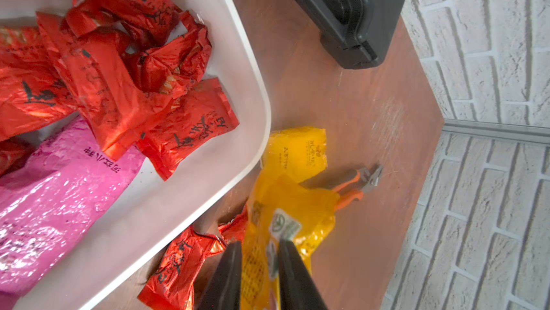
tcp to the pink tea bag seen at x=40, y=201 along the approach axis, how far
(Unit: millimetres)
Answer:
39 mm
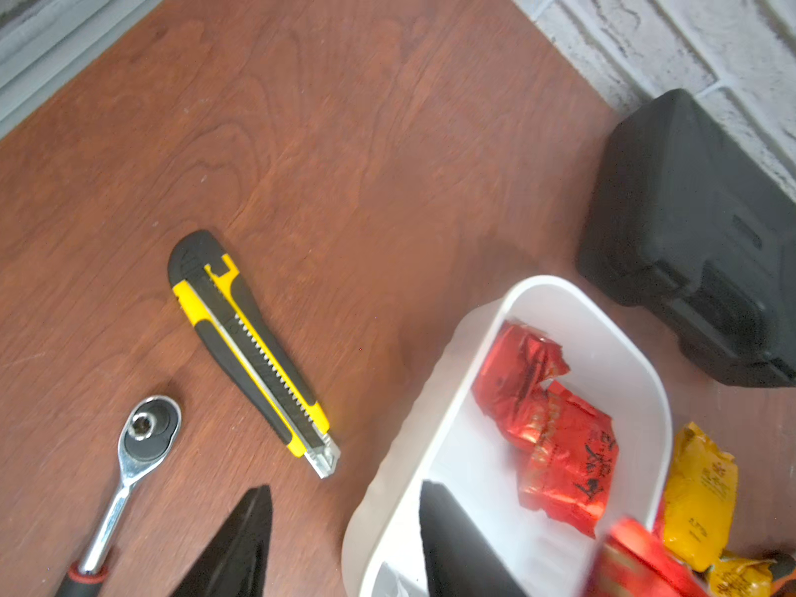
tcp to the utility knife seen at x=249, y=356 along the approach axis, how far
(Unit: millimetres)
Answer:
108 mm
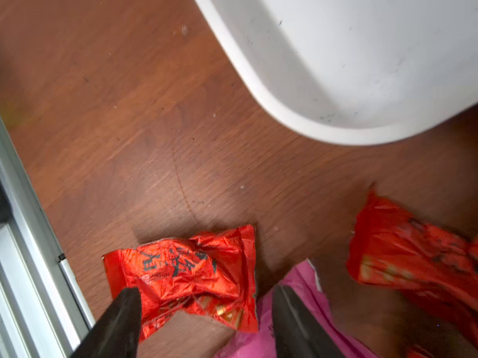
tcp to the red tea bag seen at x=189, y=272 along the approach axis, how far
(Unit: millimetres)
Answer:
45 mm
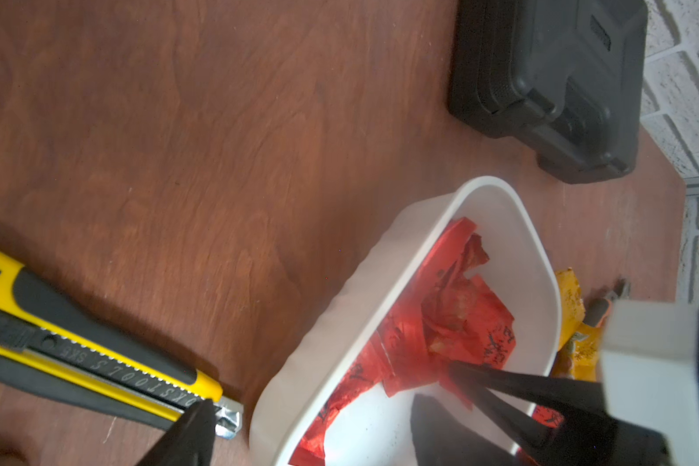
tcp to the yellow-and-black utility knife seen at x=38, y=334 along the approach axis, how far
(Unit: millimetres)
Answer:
34 mm
